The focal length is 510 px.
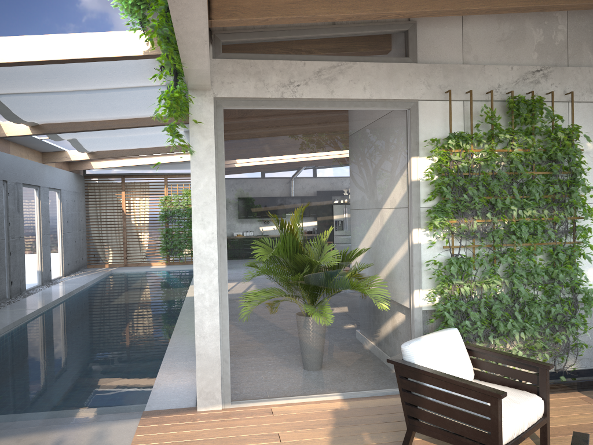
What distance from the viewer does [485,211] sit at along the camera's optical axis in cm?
461

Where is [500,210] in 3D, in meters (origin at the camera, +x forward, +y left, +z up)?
(4.53, -1.80, 0.11)

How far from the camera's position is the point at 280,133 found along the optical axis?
448cm

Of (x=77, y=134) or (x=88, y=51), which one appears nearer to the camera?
(x=88, y=51)

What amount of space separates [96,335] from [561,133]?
21.6 feet

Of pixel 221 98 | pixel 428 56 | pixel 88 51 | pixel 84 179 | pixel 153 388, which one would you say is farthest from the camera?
pixel 84 179

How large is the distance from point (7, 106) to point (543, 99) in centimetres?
737

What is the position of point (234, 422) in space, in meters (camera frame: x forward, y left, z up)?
(4.11, 0.49, -1.60)

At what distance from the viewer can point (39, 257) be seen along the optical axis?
12.7 metres

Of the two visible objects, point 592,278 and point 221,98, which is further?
point 592,278

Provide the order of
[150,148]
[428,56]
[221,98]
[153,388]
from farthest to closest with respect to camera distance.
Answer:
[150,148] > [153,388] > [428,56] > [221,98]

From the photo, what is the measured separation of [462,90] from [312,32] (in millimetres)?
1457

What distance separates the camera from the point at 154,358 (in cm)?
629

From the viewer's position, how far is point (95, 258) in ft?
60.3

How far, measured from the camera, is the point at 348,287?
4.59 meters

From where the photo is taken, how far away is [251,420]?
162 inches

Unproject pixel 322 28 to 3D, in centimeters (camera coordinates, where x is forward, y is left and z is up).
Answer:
(448, -22, 169)

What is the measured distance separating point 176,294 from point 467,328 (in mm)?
8125

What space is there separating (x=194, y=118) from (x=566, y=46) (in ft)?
11.7

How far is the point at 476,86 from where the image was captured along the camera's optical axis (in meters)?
4.69

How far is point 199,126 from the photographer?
4315mm

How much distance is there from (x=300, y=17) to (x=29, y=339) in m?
6.17
